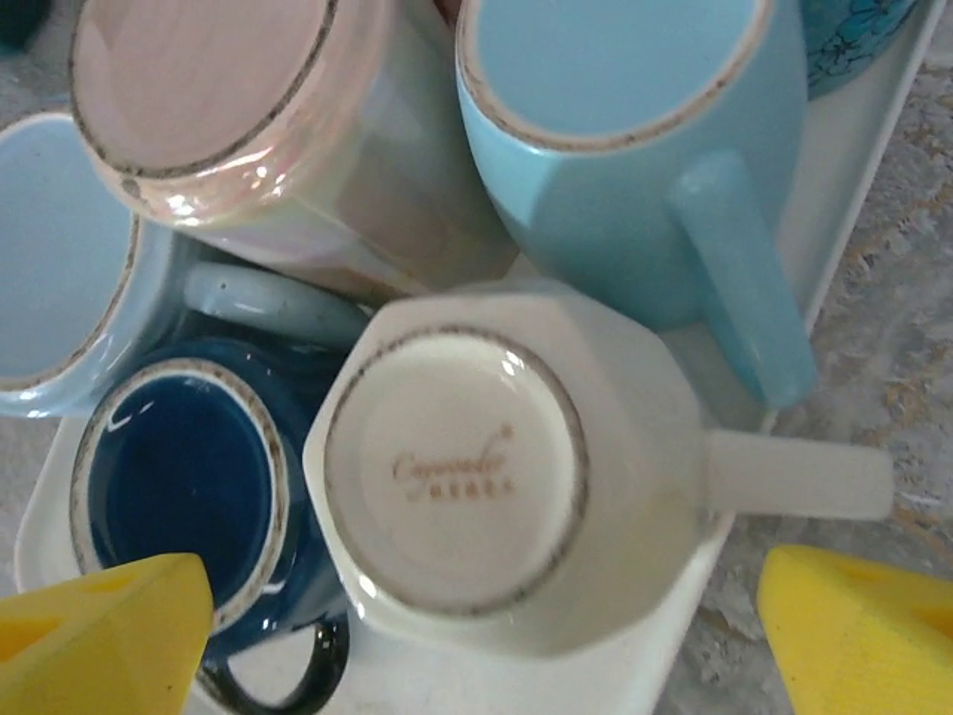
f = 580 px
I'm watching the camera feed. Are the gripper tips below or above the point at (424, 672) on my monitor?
Above.
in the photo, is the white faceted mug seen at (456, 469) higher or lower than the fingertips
Higher.
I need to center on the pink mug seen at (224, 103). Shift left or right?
Left.
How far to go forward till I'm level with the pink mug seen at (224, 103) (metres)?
0.056 metres.
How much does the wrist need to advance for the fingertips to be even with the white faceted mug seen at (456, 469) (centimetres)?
0.9 centimetres.
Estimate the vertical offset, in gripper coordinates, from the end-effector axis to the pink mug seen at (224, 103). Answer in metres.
0.069 metres up.
